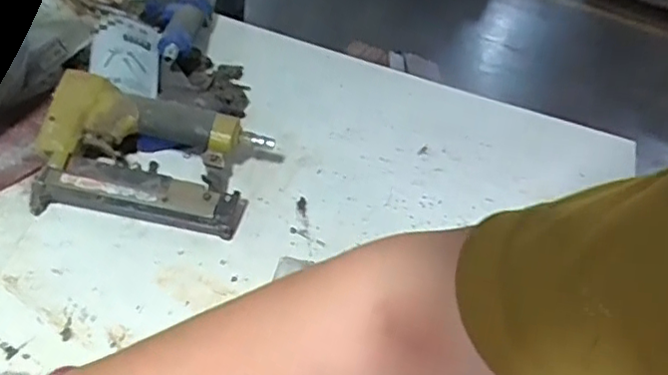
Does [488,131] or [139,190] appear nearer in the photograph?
[139,190]

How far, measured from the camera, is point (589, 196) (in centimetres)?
23.6

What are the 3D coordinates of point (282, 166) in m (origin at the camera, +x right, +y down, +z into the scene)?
(-0.054, -0.023, 0.635)

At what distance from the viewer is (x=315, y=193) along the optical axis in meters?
0.610

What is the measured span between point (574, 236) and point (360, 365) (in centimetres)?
11.5

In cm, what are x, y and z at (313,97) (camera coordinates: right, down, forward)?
(-2.9, -13.0, 86.8)

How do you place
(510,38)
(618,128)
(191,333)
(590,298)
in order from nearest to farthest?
1. (590,298)
2. (191,333)
3. (618,128)
4. (510,38)

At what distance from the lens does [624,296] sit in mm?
204

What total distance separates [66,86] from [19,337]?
24.2cm

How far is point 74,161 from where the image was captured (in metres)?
0.551

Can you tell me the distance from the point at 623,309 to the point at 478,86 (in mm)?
2315

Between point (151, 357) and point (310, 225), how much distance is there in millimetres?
279

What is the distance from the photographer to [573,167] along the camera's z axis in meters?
0.778

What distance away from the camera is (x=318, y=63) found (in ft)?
2.785

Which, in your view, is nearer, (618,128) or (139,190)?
(139,190)

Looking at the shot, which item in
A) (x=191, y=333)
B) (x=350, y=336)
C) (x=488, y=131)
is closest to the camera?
(x=350, y=336)

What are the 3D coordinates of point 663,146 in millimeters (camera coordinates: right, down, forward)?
(1088, -137, 1991)

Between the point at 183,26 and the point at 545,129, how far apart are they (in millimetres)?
449

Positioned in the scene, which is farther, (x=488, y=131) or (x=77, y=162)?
(x=488, y=131)

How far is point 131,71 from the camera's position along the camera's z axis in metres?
0.652

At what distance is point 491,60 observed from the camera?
2.301 metres

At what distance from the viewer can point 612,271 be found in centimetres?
20.6

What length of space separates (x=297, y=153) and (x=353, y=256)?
375 mm
